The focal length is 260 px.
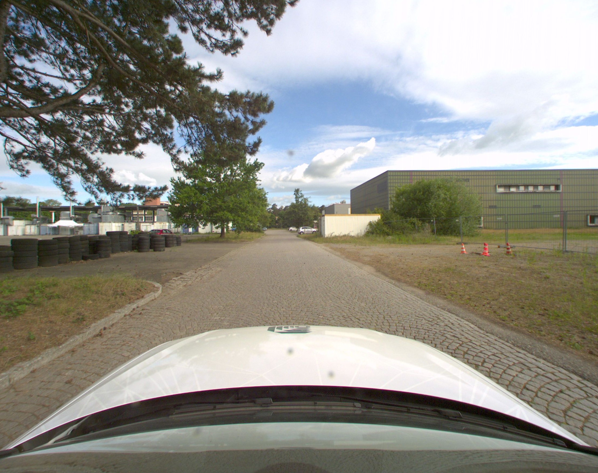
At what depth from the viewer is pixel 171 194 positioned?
1096 inches

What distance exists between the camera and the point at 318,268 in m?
9.63

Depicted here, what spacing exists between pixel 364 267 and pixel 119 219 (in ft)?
229

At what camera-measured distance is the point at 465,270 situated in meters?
8.90

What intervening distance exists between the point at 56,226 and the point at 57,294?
7274 centimetres

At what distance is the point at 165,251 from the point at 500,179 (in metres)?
51.4

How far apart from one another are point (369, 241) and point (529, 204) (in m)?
37.9

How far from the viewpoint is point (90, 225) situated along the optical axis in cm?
5759

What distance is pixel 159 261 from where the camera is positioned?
11.6m

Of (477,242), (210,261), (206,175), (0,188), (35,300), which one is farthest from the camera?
(206,175)

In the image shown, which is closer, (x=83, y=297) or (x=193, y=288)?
(x=83, y=297)

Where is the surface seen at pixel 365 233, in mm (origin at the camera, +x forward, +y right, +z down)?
(27584, 6901, -377)

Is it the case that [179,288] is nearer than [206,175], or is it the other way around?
[179,288]

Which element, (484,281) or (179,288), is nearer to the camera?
(179,288)

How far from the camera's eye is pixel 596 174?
150ft

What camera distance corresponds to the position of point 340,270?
934 centimetres

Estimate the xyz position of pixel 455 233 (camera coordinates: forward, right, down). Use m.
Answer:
(26.48, 15.21, -0.27)

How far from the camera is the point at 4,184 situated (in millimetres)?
6511

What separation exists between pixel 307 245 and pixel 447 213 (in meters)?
15.9

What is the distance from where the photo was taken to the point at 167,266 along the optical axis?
10049 mm

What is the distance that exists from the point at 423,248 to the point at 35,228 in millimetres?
71626

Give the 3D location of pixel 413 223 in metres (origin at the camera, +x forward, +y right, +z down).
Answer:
(27.77, 11.79, -1.30)

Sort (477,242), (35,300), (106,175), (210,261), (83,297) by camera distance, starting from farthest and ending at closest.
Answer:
(477,242) > (210,261) > (106,175) > (83,297) > (35,300)
